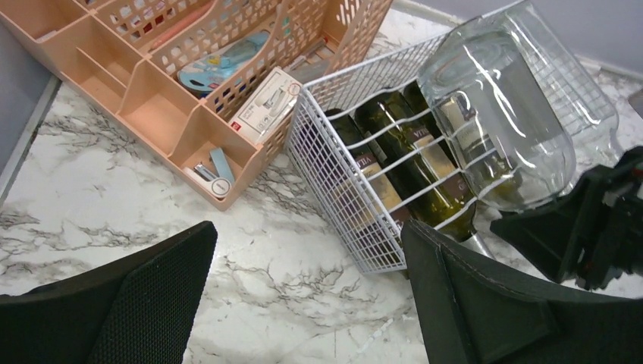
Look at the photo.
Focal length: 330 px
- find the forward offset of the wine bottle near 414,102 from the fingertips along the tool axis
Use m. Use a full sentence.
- Only counting the approach direction, the wine bottle near 414,102 is forward of the fingertip plane by 0.306 m.
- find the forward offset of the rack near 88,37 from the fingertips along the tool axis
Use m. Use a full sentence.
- Only counting the approach direction, the rack near 88,37 is forward of the fingertip plane by 0.289 m.
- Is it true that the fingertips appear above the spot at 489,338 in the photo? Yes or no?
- Yes.
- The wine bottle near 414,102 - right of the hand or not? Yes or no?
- Yes.
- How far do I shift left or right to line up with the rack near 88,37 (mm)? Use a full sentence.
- The left/right displacement of the rack near 88,37 relative to the tool tip is 260 mm to the left.
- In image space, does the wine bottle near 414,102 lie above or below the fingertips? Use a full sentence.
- The wine bottle near 414,102 appears above the fingertips in the photo.
